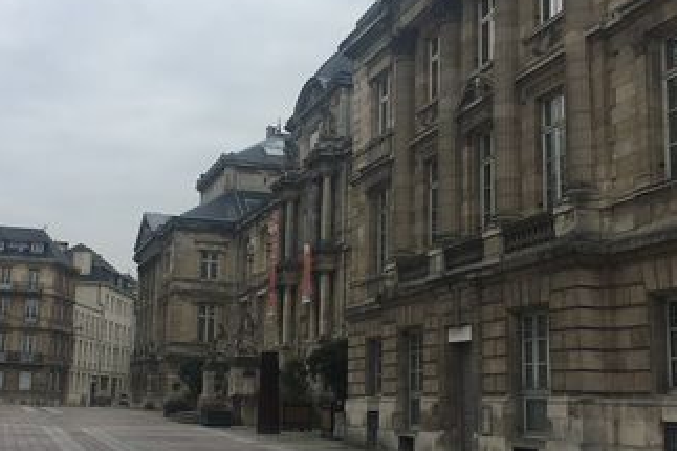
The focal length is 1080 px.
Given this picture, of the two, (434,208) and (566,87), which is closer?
(566,87)

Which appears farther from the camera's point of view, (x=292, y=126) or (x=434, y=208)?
(x=292, y=126)

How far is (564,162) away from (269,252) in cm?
4469

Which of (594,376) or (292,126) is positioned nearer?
(594,376)

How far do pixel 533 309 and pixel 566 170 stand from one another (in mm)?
3035

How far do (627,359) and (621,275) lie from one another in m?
1.57

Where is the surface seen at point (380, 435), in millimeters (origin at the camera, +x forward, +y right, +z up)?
(31517, 1202, -6062)

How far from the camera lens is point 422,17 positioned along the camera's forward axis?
31035mm

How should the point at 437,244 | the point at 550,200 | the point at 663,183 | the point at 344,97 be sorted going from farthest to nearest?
the point at 344,97 > the point at 437,244 > the point at 550,200 > the point at 663,183

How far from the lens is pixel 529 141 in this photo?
969 inches

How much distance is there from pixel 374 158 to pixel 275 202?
85.7 ft

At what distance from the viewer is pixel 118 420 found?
53.4 m

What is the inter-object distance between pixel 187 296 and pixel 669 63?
6247cm

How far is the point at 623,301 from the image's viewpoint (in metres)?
20.5

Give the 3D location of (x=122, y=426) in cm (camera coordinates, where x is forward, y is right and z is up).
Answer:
(4560, -916, -852)

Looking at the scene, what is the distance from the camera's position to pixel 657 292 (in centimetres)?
1942

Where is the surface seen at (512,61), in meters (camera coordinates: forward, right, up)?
(25.13, 4.04, 3.80)

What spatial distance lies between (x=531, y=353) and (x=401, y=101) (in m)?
11.1

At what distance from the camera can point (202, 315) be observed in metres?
79.8

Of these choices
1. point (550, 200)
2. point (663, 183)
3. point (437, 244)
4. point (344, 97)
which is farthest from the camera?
point (344, 97)

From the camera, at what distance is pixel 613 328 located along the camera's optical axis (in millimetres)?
20712

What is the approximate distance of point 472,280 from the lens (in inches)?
1003

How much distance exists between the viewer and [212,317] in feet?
262
